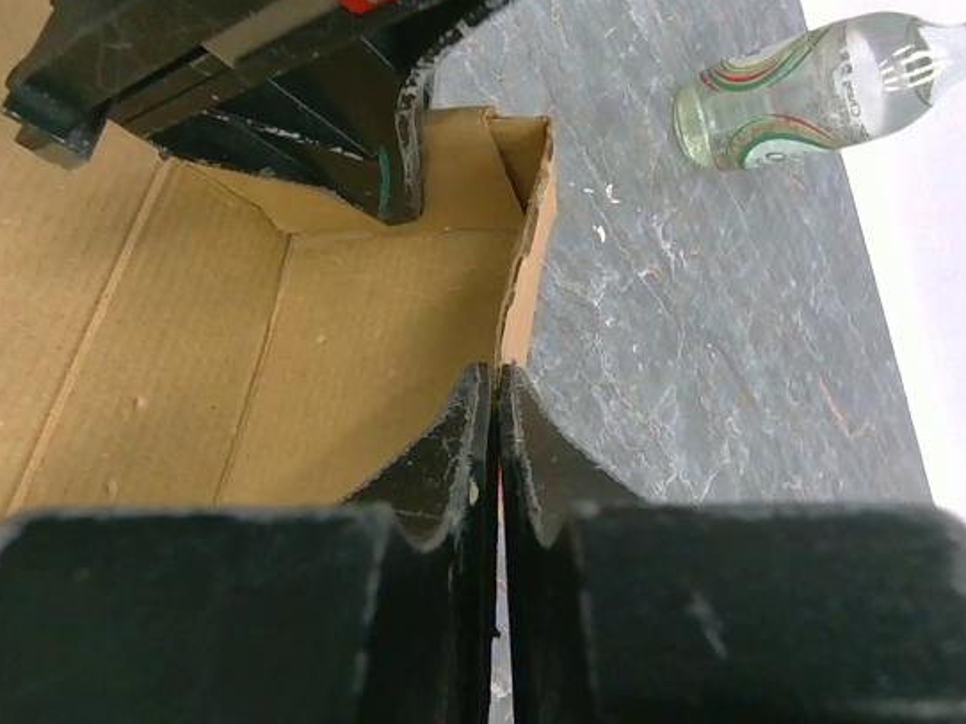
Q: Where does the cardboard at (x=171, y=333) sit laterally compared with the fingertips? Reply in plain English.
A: About 9.0 cm to the left, I think.
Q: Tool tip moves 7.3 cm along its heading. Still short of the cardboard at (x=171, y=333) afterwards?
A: nope
